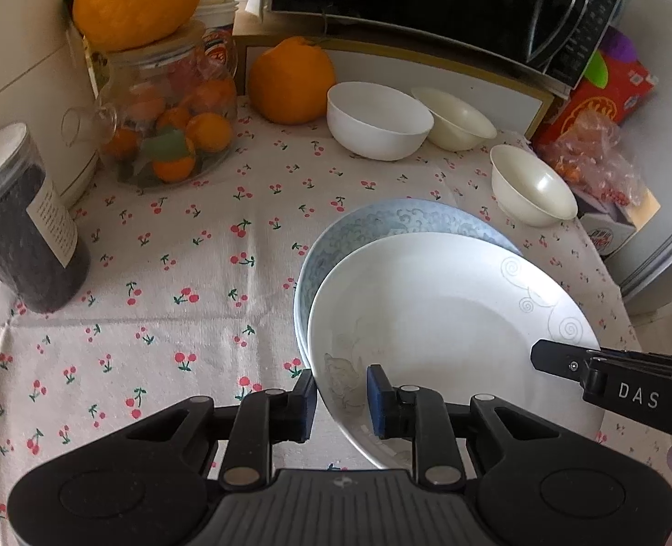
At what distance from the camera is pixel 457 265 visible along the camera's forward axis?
210 millimetres

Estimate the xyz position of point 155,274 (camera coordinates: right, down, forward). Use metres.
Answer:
(-0.125, -0.001, 0.214)

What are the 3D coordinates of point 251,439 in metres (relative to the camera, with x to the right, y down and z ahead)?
(-0.020, 0.038, 0.071)

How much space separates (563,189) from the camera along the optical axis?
1.056 feet

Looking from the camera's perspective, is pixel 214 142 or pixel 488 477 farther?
pixel 214 142

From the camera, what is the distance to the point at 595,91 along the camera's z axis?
46.5 centimetres

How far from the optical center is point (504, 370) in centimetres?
18.1

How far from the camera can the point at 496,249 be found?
0.680 ft

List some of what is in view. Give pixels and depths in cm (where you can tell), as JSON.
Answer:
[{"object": "microwave", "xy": [436, 20], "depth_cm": 30.0}, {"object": "large orange", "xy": [291, 80], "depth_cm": 29.2}, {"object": "blue-patterned plate", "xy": [390, 223], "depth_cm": 23.6}, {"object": "dark-filled jar", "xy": [23, 223]}, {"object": "white plate", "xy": [436, 315], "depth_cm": 20.1}]

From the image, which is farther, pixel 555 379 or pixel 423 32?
pixel 423 32

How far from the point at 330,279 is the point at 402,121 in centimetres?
24.6

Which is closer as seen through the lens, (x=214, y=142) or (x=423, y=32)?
(x=214, y=142)

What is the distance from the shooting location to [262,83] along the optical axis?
11.89 inches

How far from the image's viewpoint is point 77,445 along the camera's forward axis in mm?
139

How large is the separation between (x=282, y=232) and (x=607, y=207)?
0.716 meters

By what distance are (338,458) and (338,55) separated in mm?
424

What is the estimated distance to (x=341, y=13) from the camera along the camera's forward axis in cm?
28.5

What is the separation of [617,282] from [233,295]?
0.902 meters
